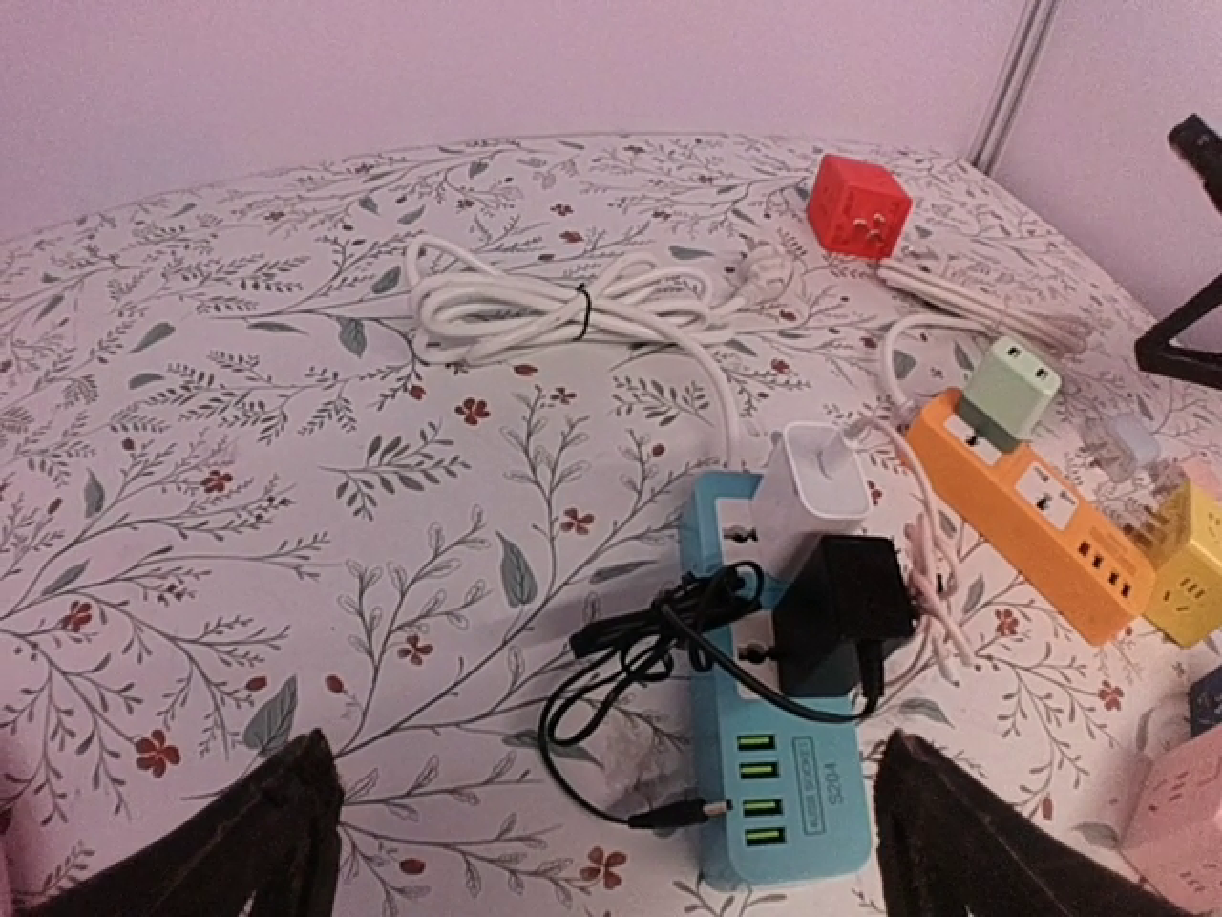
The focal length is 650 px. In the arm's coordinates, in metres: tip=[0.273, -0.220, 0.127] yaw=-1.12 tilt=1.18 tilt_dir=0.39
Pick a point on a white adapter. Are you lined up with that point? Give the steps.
White adapter: pixel (812, 495)
Spot straight below the gripper: (554, 859)
Error right in the image ≈ 0.073 m
Error up in the image ≈ 0.103 m
Image right, in the arm's axes = (cos(yaw), sin(yaw)) = (cos(-1.12), sin(-1.12)) = (0.436, -0.900)
Image up, in the arm's axes = (-sin(yaw), cos(yaw)) = (0.900, 0.436)
Move = error right × image right + error up × image up = 0.073 × (0.436, -0.900) + 0.103 × (0.900, 0.436) = (0.125, -0.021) m
Target = tip + move = (0.273, -0.220) + (0.125, -0.021) = (0.398, -0.241) m
Length of the move = √(0.125² + (-0.021)²) = 0.127 m
Lined up (within 0.02 m)? 0.127 ≥ 0.02, so no
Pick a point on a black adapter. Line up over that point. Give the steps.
Black adapter: pixel (842, 616)
Spot straight below the gripper: (554, 859)
Error right in the image ≈ 0.071 m
Error up in the image ≈ 0.055 m
Image right, in the arm's axes = (cos(yaw), sin(yaw)) = (cos(-1.12), sin(-1.12)) = (0.436, -0.900)
Image up, in the arm's axes = (-sin(yaw), cos(yaw)) = (0.900, 0.436)
Move = error right × image right + error up × image up = 0.071 × (0.436, -0.900) + 0.055 × (0.900, 0.436) = (0.080, -0.040) m
Target = tip + move = (0.273, -0.220) + (0.080, -0.040) = (0.353, -0.260) m
Length of the move = √(0.080² + (-0.040)²) = 0.089 m
Lined up before the move (within 0.02 m)? 0.089 ≥ 0.02, so no
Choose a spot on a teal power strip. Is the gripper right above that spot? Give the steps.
Teal power strip: pixel (795, 826)
Spot straight below the gripper: (554, 859)
Error right in the image ≈ 0.071 m
Error up in the image ≈ 0.006 m
Image right, in the arm's axes = (cos(yaw), sin(yaw)) = (cos(-1.12), sin(-1.12)) = (0.436, -0.900)
Image up, in the arm's axes = (-sin(yaw), cos(yaw)) = (0.900, 0.436)
Move = error right × image right + error up × image up = 0.071 × (0.436, -0.900) + 0.006 × (0.900, 0.436) = (0.036, -0.061) m
Target = tip + move = (0.273, -0.220) + (0.036, -0.061) = (0.309, -0.281) m
Length of the move = √(0.036² + (-0.061)²) = 0.071 m
Lined up (within 0.02 m)? 0.071 ≥ 0.02, so no
